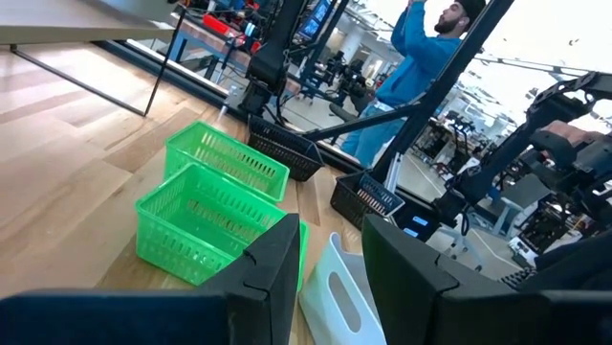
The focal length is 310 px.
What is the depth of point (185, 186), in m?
0.34
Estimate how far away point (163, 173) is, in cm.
38.1
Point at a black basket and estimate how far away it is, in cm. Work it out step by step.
Position in the image: (277, 149)
Opposite edges: (250, 134), (318, 168)
Apparent size = √((318 - 250)² + (168 - 134)²) = 76 px
True size ≈ 14.4 cm
Distance from the camera = focal length · true size / apparent size = 310 · 14.4 / 76 = 58.7 cm
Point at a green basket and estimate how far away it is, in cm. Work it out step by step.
Position in the image: (201, 145)
Opposite edges: (166, 147), (288, 173)
Apparent size = √((288 - 166)² + (173 - 147)²) = 125 px
True size ≈ 17.2 cm
Distance from the camera = focal length · true size / apparent size = 310 · 17.2 / 125 = 42.7 cm
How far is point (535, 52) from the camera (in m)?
3.42
